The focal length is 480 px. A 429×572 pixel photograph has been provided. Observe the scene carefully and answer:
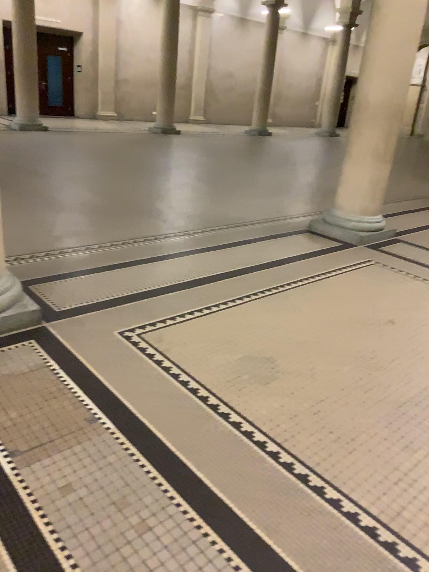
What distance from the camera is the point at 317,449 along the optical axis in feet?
6.93

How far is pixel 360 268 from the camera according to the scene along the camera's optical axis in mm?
4434

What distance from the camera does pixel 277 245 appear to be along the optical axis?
16.0 feet

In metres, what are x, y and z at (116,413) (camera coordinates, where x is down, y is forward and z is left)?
(0.62, 2.22, 0.45)

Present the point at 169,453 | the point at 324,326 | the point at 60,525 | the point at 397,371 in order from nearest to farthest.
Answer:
the point at 60,525
the point at 169,453
the point at 397,371
the point at 324,326

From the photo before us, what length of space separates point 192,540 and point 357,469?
0.79 m

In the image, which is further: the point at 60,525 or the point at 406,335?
the point at 406,335

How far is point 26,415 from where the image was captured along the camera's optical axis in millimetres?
2139

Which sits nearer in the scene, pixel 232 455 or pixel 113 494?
pixel 113 494

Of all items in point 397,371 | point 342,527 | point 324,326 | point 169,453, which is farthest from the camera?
point 324,326

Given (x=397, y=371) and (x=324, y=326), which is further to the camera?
(x=324, y=326)

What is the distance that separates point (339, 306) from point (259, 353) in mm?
1027

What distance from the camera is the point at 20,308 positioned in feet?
9.40

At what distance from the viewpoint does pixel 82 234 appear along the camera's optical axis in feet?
15.2

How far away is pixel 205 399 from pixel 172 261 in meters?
1.99

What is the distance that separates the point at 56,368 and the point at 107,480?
0.83 m

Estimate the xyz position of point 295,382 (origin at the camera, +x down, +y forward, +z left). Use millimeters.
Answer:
(561, 2604, -445)

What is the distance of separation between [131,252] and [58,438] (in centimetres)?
247

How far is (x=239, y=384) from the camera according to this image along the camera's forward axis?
2.54 m

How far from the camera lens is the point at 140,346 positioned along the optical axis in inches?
110

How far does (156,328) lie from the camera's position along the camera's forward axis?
3.01m

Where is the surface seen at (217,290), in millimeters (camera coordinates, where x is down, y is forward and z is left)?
(83, 3668, -24)

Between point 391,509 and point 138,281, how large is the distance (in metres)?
2.42
